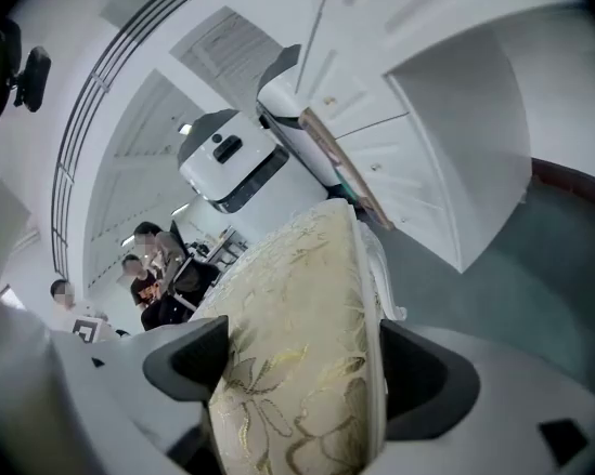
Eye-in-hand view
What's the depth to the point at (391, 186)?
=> 48.0 centimeters.
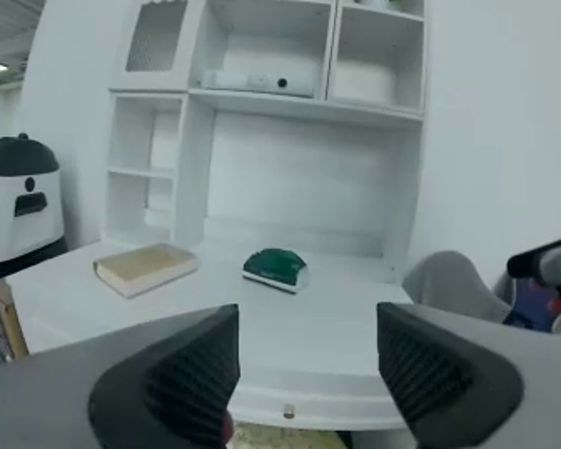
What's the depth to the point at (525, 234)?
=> 85.6 centimeters.
